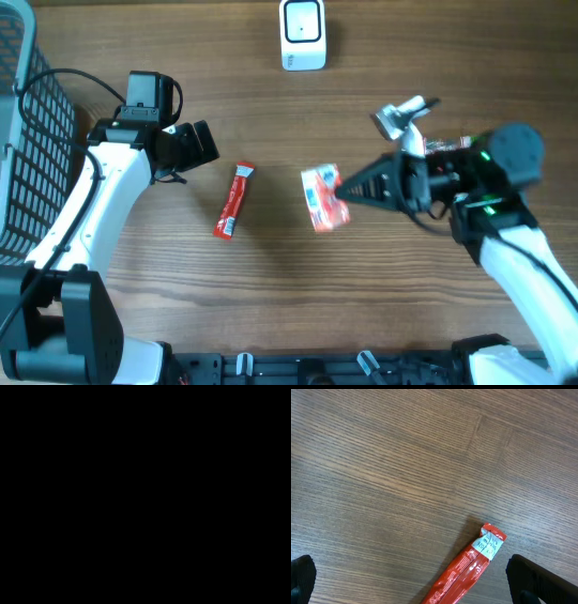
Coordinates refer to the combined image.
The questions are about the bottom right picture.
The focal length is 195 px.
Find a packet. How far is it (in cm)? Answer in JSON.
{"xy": [465, 570], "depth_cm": 19.7}
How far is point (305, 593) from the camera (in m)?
0.09
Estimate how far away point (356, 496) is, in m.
0.18
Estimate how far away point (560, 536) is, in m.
0.23
